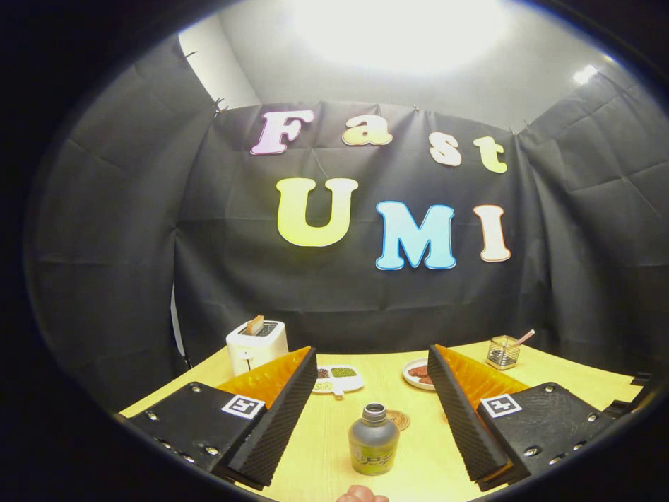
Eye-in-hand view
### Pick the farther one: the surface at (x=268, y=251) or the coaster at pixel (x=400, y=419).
surface at (x=268, y=251)

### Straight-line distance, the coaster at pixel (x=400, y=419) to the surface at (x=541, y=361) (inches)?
20.1

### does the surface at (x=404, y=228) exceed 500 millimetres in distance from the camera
yes

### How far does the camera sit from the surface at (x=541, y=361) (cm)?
41.1

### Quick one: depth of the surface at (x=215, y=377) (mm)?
475

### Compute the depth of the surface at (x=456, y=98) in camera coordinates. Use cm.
96.0

